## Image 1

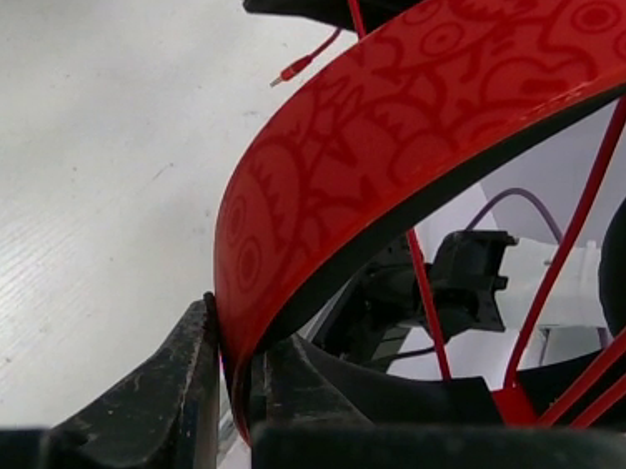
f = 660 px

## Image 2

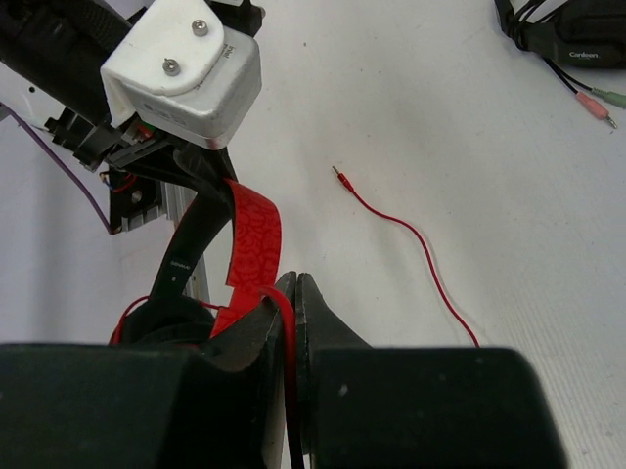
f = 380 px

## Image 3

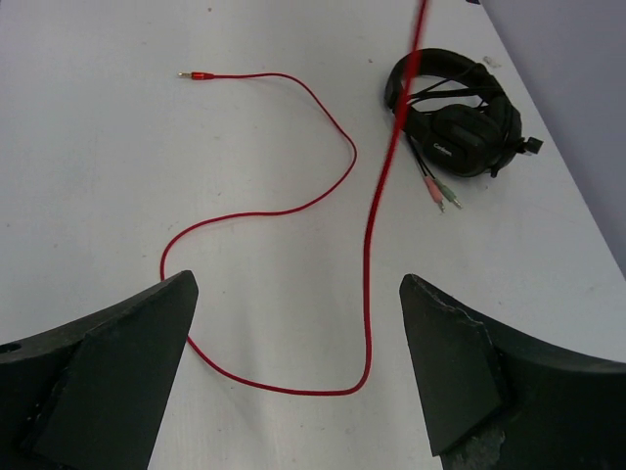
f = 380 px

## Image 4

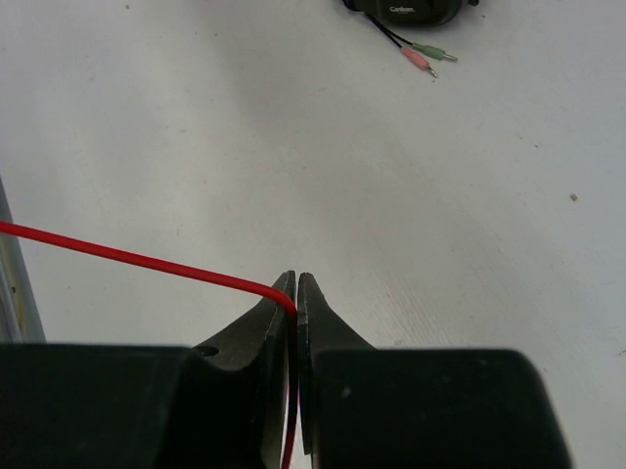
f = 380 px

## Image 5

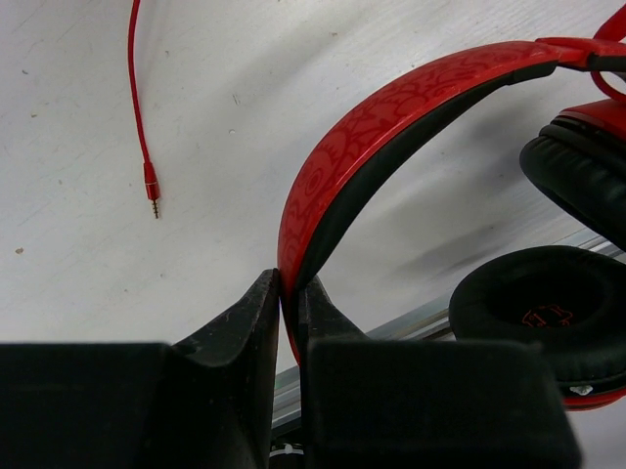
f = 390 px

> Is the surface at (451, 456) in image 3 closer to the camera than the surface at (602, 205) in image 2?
Yes.
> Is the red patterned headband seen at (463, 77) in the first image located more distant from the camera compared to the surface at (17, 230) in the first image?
No.
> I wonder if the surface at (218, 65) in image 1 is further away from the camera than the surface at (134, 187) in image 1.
Yes.
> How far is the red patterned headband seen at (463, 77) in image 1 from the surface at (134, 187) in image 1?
Around 395 mm.
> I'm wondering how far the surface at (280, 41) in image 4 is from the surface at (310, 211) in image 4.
Around 202 mm.
